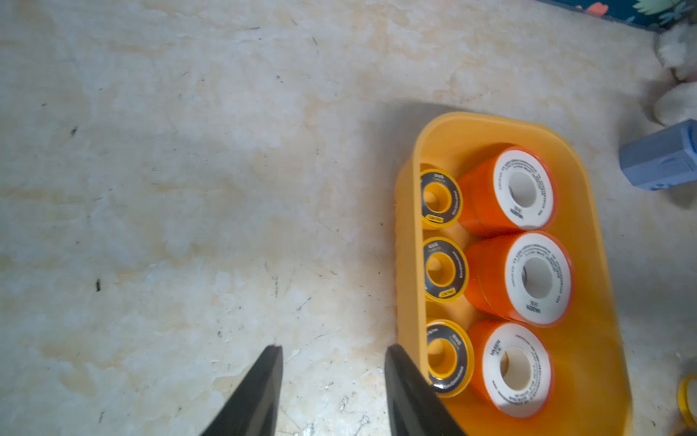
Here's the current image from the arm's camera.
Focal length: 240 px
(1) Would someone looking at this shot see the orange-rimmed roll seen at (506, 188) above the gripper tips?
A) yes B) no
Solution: A)
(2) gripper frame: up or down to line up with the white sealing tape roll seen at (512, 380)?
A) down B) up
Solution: A)
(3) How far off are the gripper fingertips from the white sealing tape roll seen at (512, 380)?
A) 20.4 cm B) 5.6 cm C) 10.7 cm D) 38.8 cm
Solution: A)
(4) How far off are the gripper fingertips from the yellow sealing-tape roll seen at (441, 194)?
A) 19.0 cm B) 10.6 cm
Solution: A)
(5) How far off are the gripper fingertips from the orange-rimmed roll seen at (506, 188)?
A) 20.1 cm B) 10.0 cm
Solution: A)
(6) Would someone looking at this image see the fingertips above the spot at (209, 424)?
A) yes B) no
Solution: A)
